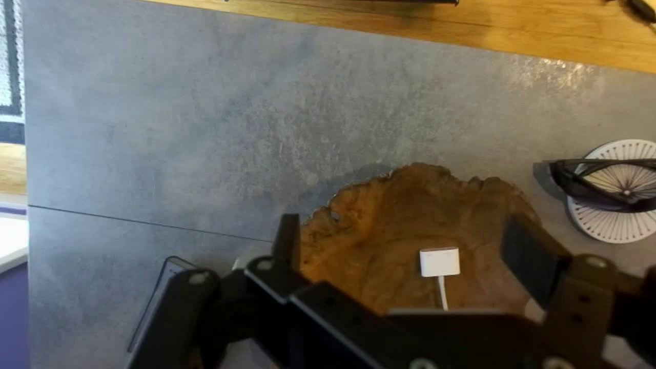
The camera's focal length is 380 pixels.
### Compare the surface at (153, 305) with the surface at (610, 158): which one is closer to the camera?
the surface at (610, 158)

### What's the range from the camera to the white round coaster seen at (605, 226)?
approximately 0.371m

### Which is closer to the camera if you compare the surface at (85, 251) and the tray seen at (390, 214)?
the tray seen at (390, 214)

### Quick one: depth of the surface at (285, 160)?
approximately 0.387m

### Estimate the extra distance from the camera to the surface at (234, 144) compared with the surface at (611, 268).
approximately 0.272m

